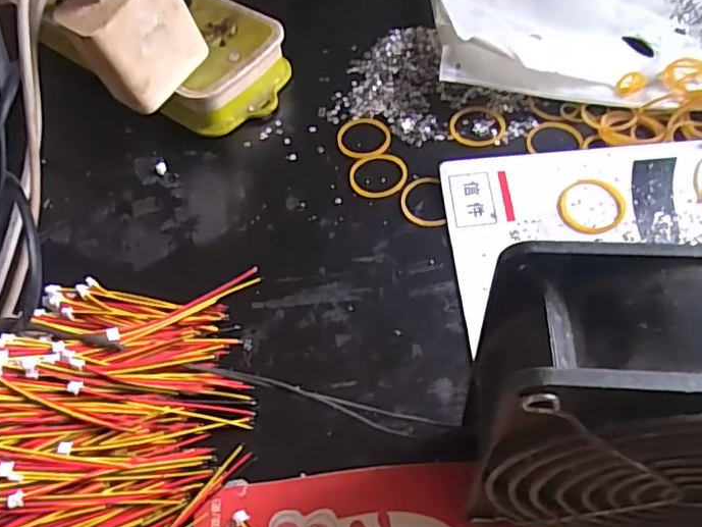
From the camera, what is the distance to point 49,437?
0.223 meters

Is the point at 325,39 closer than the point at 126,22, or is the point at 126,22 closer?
the point at 126,22

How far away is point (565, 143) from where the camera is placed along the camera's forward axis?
0.316m

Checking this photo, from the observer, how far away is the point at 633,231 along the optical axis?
0.915 ft

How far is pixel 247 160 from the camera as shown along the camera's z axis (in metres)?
0.324

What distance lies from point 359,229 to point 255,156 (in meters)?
0.079

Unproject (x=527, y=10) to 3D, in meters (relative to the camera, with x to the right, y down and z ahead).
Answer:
(0.109, -0.156, 0.356)

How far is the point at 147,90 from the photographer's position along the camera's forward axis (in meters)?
0.298

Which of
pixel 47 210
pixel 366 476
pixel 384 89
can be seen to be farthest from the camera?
pixel 384 89

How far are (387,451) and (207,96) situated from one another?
0.204 meters

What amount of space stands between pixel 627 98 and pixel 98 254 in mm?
295

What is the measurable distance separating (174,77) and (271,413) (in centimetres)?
18.2

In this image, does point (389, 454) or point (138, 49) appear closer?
point (389, 454)

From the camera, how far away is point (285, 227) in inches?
11.73

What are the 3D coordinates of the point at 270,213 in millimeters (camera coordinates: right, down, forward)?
(-42, -26, 303)

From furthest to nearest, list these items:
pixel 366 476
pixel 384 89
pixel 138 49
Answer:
pixel 384 89, pixel 138 49, pixel 366 476

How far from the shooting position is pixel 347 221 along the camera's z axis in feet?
0.973

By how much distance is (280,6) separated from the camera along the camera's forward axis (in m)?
0.399

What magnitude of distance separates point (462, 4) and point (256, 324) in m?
0.234

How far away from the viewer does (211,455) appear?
23.6cm

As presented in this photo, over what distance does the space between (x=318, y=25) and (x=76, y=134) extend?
16.8 centimetres

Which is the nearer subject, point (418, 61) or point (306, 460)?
point (306, 460)

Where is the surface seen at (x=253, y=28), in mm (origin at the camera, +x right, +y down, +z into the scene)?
(-57, -136, 336)
